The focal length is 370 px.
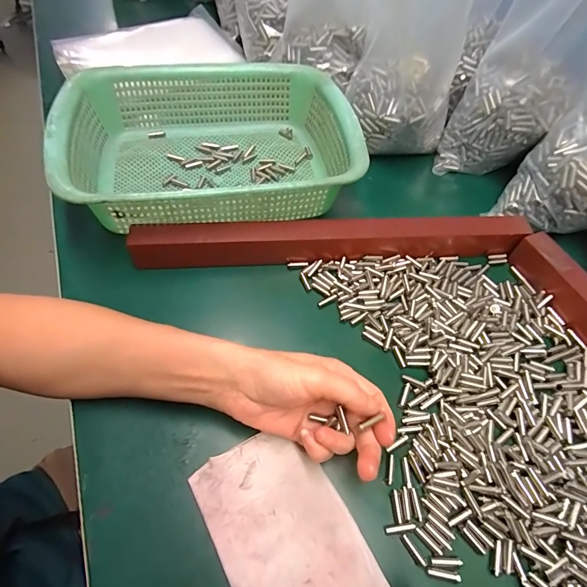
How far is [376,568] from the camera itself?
246 millimetres

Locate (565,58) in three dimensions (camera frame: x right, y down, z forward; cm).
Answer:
(30.7, -26.5, 41.9)

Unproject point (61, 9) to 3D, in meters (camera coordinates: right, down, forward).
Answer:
(-0.475, -0.582, 0.761)

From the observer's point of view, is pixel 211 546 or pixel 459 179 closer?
pixel 211 546

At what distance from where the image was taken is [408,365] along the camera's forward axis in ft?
1.074

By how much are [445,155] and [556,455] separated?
0.359 metres

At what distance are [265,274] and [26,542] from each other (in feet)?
1.039

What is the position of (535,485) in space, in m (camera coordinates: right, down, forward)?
(0.175, 0.139, 0.269)

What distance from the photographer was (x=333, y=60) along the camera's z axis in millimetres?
471

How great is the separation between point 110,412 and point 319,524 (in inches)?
6.92

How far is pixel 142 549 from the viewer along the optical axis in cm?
24.5

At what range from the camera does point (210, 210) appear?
355 millimetres

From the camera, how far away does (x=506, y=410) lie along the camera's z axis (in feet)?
1.014

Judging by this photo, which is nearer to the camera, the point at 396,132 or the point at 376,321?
the point at 376,321

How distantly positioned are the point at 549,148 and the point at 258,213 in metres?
0.314

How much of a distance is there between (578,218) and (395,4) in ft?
0.989

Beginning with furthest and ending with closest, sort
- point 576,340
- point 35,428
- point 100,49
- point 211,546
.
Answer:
1. point 100,49
2. point 35,428
3. point 576,340
4. point 211,546

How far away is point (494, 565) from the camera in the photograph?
250mm

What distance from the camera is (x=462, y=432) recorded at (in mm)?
288

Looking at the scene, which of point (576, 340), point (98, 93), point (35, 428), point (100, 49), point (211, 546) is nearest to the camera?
point (211, 546)

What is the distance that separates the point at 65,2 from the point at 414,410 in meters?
0.990

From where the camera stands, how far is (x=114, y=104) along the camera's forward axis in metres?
0.433

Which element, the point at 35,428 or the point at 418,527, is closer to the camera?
the point at 418,527
